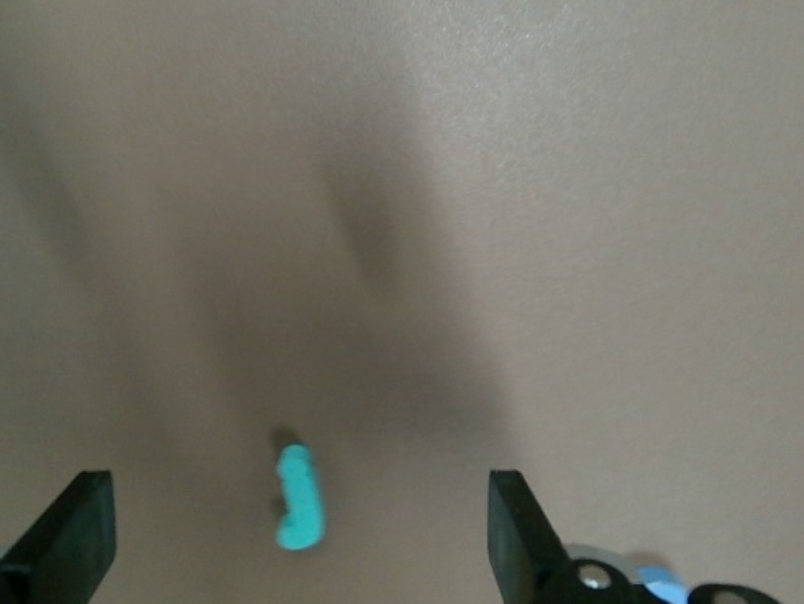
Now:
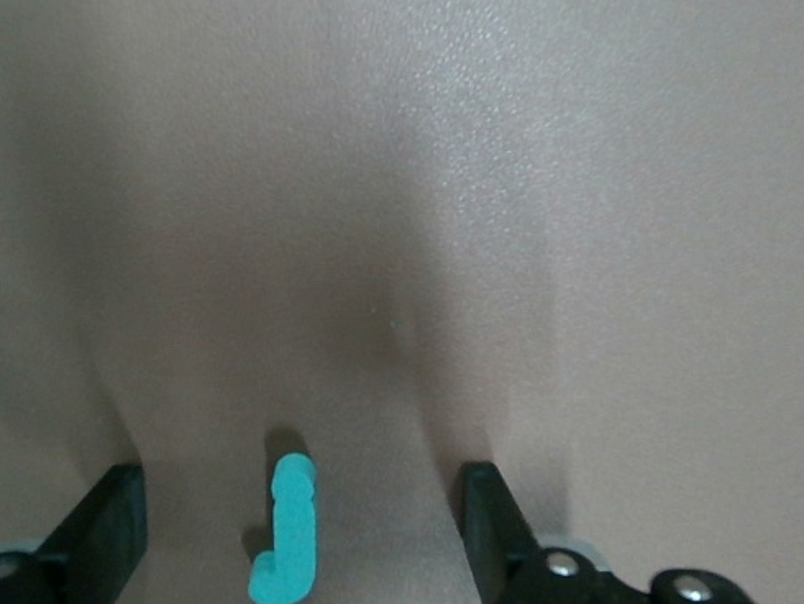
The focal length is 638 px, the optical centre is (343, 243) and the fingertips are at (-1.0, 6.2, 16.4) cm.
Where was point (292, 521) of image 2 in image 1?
[301, 492]
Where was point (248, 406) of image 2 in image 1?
[247, 406]
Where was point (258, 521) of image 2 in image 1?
[273, 494]
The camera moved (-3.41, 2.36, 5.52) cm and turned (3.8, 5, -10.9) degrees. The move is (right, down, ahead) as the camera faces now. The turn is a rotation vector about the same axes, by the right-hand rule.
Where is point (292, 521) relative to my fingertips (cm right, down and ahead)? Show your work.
Match in image 1: (301, 492)
Lens distortion: small
With the camera's turn undone = (301, 492) rotated by (-3.8, -5, 10.9) degrees = (190, 527)
Disparity in x = 190 − 292 = -102 px
Pixels from centre = 190 − 343 = -153 px
Depth = (focal length × move right − pixels from centre × move ahead) / disparity = (638 × (-3.41) − (-153) × 5.52) / (-102) = (-2175.58 − (-844.56)) / (-102) = -1331.02 / (-102) = 13.0 cm
Right of the camera = (x − centre x) × depth / focal length = (292 − 343) × 13.0 / 638 = -1.0 cm
Down from the camera = (y − centre y) × depth / focal length = (521 − 243) × 13.0 / 638 = 5.7 cm
From the fingertips = (right, down, depth) − fingertips = (-1.0, 5.7, 13.0) − (-1.0, 6.2, 16.4) = (0.0, -0.5, -3.4) cm
Is that point where the fingertips would close? maybe
